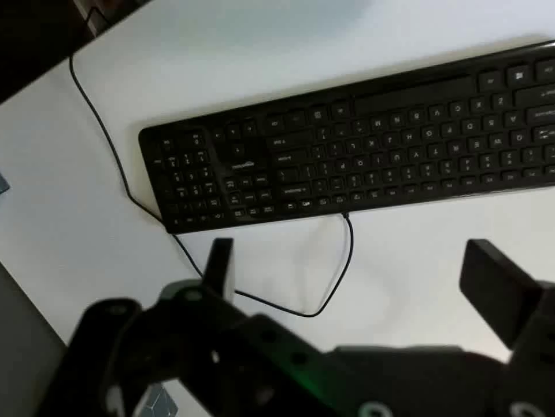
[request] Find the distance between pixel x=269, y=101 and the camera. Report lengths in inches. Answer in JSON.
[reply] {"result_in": 18.0}
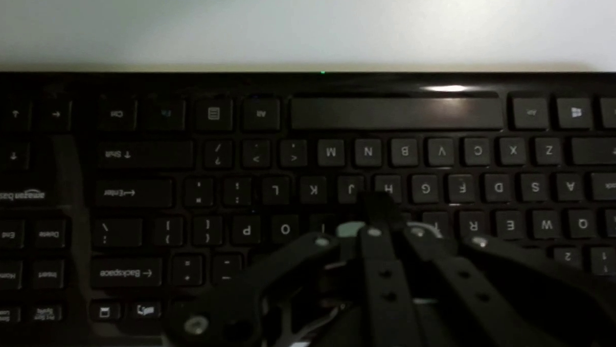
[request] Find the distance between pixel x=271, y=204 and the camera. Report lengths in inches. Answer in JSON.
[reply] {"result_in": 7.2}
